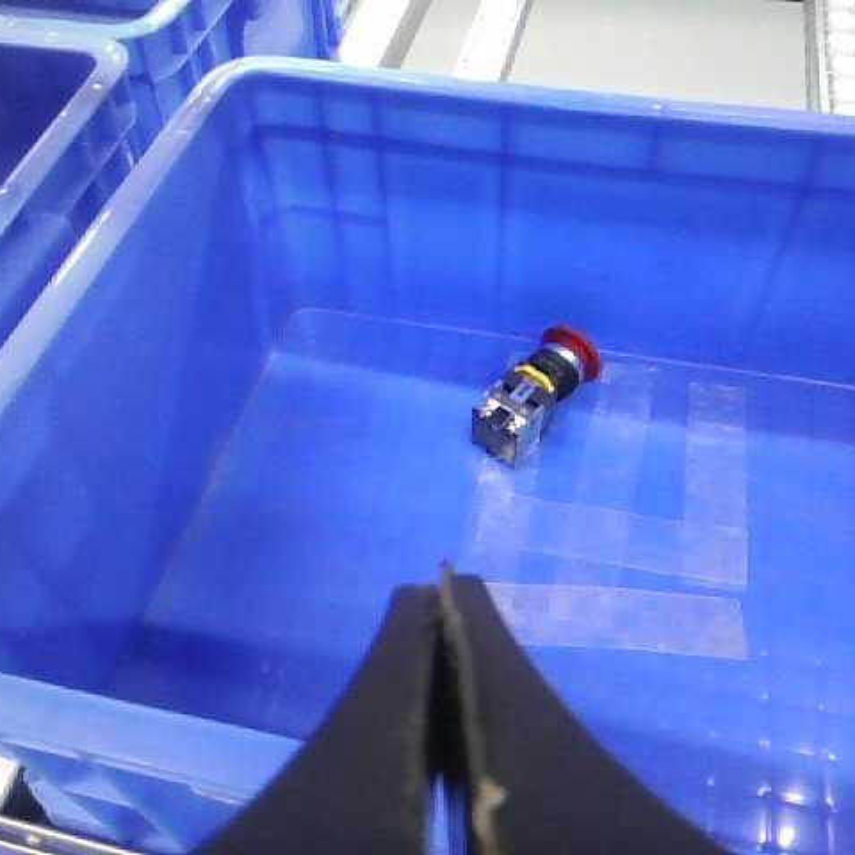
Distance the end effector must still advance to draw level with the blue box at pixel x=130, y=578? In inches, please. 9.7 inches
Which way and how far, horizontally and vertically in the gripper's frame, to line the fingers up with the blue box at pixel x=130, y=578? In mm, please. 137 millimetres left, 141 millimetres down
